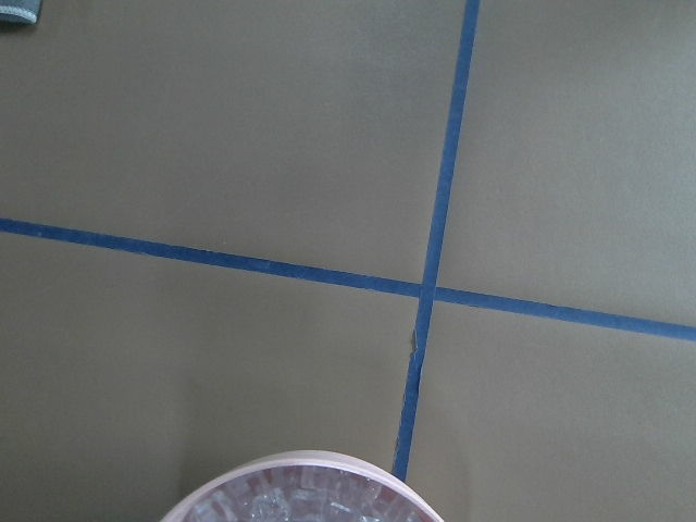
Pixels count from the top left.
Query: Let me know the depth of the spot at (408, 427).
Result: Approximately 36 centimetres.
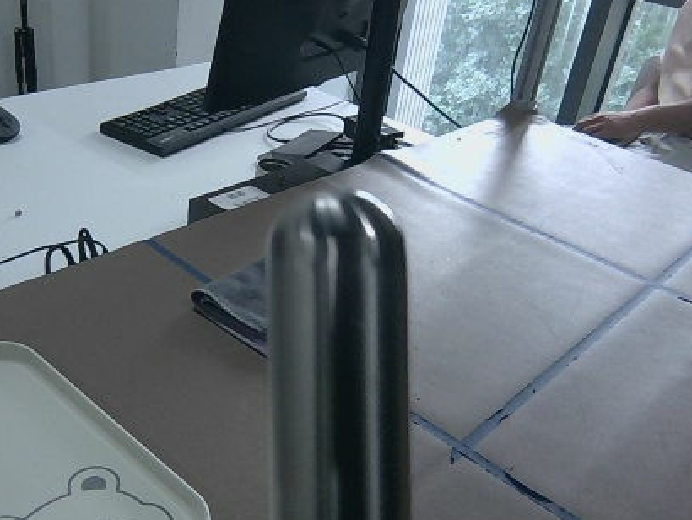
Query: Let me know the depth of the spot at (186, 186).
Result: Approximately 121 centimetres.
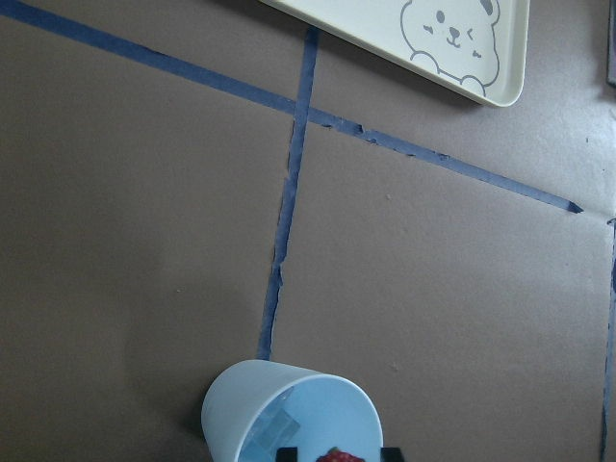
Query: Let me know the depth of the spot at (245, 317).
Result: Approximately 27 centimetres.
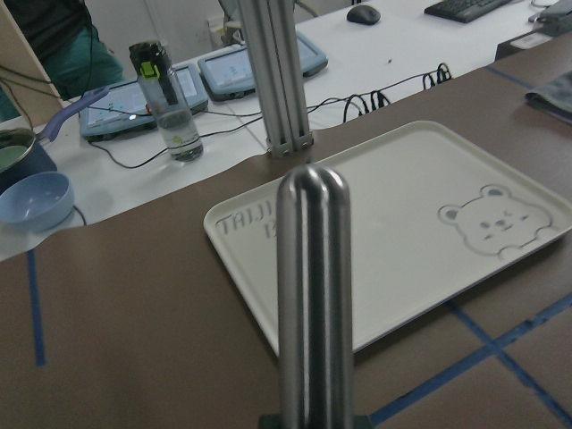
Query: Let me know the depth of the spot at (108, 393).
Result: Approximately 38 centimetres.
